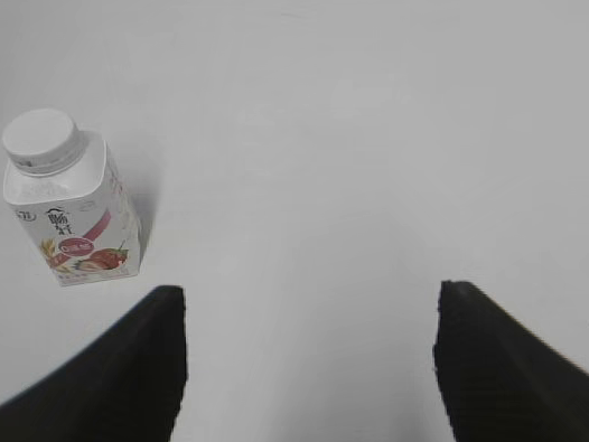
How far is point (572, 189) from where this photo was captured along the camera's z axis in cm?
43.0

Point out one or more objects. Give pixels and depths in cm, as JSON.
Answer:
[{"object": "bottle", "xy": [74, 213], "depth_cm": 32.4}]

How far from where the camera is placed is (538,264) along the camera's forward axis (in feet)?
1.287

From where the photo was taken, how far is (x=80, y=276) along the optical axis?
38.0 cm

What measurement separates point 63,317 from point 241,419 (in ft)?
0.464

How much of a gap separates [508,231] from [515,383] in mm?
353

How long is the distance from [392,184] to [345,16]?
226mm

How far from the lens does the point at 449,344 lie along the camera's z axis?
0.111 meters

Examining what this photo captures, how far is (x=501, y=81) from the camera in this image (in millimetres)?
505

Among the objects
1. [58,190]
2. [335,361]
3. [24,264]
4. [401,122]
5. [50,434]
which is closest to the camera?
[50,434]

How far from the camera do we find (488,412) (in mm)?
92

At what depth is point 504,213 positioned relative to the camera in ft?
1.374

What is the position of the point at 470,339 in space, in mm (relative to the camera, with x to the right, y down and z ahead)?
(32, 21, 98)

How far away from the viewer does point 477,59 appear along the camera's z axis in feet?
1.717

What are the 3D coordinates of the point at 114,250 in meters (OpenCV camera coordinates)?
(-0.116, 0.019, 0.363)

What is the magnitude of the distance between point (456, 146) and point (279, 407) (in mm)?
260

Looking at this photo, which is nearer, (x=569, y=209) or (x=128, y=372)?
(x=128, y=372)

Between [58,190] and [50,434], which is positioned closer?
[50,434]
